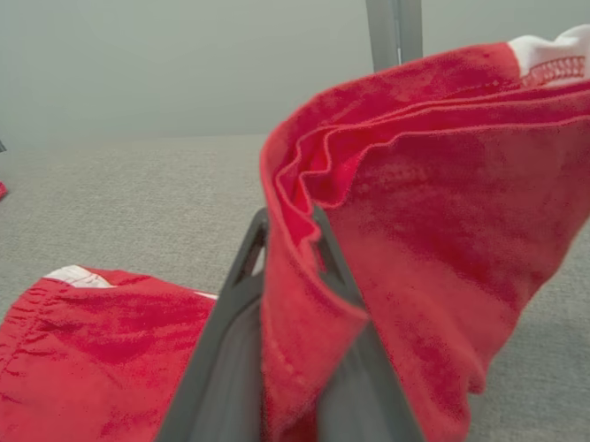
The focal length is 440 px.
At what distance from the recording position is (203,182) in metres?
0.368

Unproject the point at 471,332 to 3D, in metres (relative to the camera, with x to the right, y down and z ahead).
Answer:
(0.052, 0.033, 0.136)

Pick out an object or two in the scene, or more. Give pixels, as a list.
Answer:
- cloth (469, 202)

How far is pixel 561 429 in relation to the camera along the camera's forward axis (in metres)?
0.176

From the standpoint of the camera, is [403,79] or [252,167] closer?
[403,79]

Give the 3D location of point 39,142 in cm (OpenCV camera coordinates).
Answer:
(-61.8, -18.9, 100.8)

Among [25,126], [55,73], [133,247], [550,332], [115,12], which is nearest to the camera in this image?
[550,332]

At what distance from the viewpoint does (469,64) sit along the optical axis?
0.399 feet

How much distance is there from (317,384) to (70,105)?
3.270ft

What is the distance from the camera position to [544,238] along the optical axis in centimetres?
12.9

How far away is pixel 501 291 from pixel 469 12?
541 millimetres

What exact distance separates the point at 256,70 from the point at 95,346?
600 mm

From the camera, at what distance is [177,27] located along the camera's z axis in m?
0.693

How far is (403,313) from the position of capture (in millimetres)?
123

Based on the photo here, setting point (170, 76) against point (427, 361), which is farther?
point (170, 76)

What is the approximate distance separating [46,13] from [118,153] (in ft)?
1.650

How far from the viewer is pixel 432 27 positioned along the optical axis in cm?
58.5

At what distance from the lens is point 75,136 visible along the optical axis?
3.124 ft
